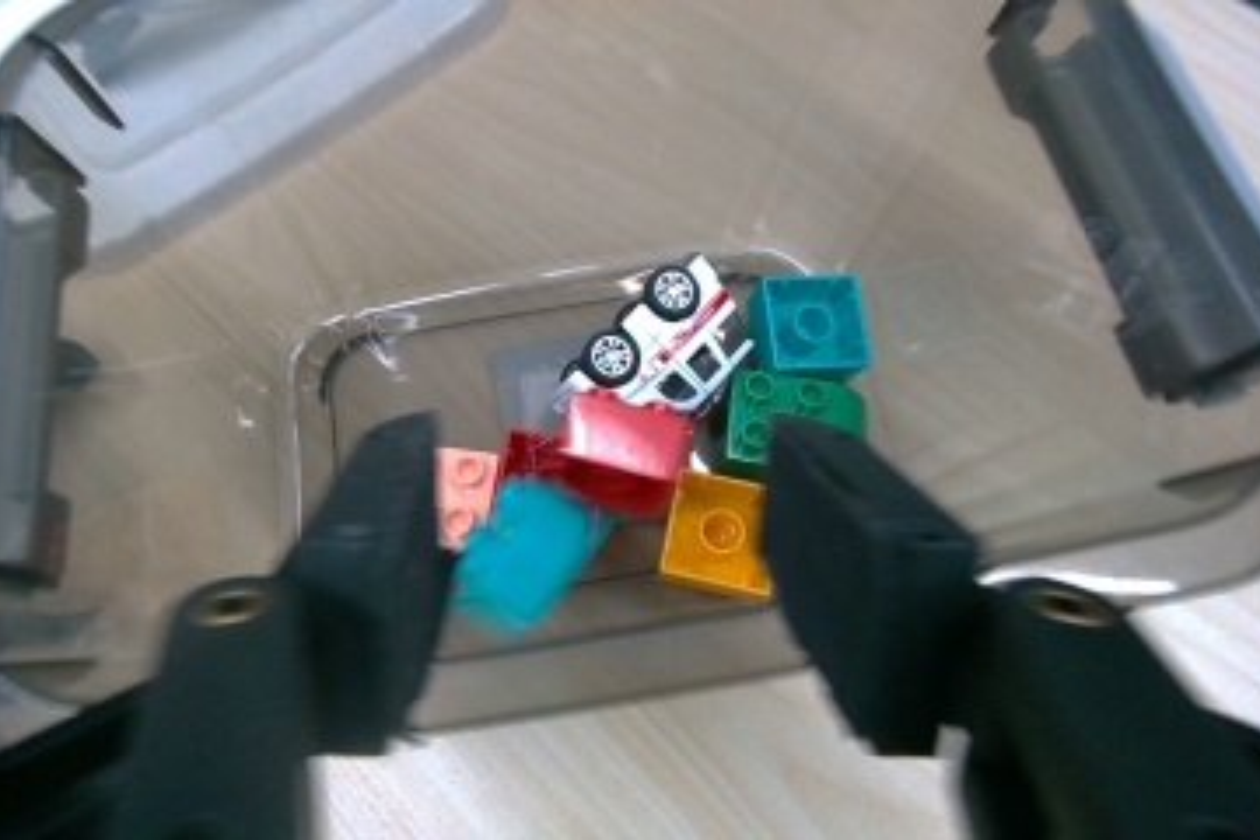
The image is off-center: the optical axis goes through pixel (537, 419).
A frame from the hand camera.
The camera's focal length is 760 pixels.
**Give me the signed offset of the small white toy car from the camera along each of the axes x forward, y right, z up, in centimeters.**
22.5, 3.7, 2.0

